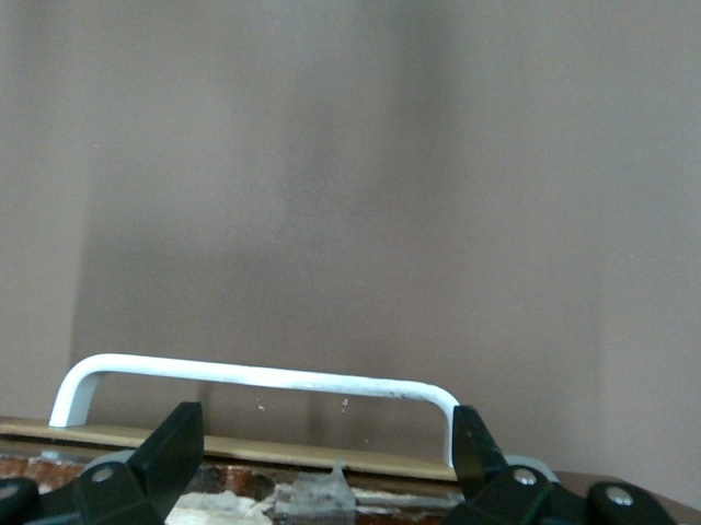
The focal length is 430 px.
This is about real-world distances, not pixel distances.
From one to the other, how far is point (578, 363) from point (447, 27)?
0.786 ft

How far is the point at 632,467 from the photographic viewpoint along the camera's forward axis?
26.6cm

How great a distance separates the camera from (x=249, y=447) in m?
0.165

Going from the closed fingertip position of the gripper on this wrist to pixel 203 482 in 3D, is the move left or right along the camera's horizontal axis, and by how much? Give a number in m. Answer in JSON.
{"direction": "left", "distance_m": 0.043}

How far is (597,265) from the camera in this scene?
27.4 centimetres

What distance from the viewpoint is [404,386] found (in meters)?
0.265

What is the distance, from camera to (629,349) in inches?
10.63

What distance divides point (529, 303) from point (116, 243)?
0.914 ft

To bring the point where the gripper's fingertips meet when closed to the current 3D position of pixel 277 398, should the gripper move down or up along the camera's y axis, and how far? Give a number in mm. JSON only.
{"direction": "down", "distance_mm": 24}

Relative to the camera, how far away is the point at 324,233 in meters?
0.282

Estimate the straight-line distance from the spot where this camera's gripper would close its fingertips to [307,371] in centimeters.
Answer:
11.4

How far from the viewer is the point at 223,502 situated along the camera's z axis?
14.6 centimetres

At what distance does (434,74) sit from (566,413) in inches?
9.40

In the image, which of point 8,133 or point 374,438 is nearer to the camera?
point 374,438

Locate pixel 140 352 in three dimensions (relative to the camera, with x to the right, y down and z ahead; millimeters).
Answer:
(-143, 57, 282)

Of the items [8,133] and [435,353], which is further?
[8,133]

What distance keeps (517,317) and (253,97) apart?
230 mm

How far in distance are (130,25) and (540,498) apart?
360 mm

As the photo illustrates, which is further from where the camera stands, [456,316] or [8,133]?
[8,133]

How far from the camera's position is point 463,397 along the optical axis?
27.2 centimetres

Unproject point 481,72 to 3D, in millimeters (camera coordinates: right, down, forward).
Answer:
(86, -131, 284)

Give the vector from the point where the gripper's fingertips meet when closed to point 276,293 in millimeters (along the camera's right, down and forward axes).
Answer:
(-41, -45, 116)

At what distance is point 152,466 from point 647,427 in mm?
289

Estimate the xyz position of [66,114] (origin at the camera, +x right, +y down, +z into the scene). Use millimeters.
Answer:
(-201, -107, 294)

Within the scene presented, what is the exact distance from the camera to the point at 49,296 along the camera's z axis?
0.942ft
